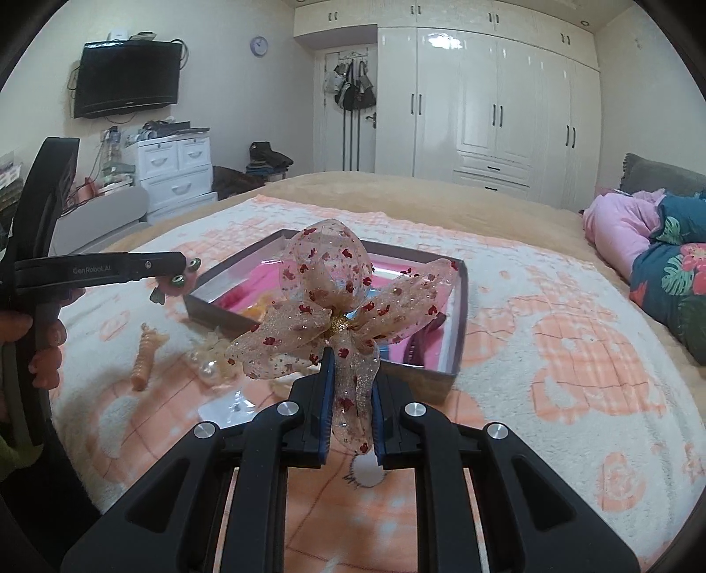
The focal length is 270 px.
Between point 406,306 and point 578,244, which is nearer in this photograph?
point 406,306

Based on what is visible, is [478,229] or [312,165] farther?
[312,165]

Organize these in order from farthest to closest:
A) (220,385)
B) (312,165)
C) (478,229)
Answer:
(312,165) → (478,229) → (220,385)

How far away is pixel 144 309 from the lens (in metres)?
0.287

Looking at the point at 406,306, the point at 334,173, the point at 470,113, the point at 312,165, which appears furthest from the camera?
the point at 312,165

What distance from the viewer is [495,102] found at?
1807 millimetres

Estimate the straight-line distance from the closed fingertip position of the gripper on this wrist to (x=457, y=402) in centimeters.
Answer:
12.6

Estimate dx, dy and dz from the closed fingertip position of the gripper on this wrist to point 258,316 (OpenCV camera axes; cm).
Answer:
(-9.9, -0.9, 14.7)

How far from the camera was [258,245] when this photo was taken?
40.1 cm

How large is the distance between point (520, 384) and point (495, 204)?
41.05 inches

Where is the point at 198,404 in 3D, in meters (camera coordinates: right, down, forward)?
(-0.125, 0.094, 0.183)

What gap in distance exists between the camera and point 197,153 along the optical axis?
4.383ft

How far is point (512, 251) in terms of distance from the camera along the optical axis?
508 millimetres

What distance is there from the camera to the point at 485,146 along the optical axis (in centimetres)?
206.7

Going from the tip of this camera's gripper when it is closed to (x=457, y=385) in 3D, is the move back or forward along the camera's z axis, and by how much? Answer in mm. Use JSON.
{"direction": "forward", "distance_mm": 87}

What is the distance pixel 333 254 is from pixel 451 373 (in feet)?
0.455

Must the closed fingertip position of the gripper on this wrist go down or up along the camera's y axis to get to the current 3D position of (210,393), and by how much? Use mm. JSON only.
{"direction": "down", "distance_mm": 51}

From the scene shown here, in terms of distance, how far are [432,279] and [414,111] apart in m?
2.721

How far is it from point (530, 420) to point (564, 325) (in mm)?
189

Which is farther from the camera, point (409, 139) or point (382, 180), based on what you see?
point (409, 139)

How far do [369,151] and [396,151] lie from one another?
0.631 m

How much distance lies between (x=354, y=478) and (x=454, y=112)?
2783 millimetres

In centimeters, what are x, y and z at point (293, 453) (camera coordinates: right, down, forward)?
(-1.5, 4.4, 6.3)

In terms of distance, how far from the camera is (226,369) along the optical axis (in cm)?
20.5

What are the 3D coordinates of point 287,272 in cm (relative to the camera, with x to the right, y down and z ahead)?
(-3.1, -0.8, 12.9)

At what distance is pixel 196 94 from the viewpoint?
1395mm

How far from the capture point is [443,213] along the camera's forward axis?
75.5 cm
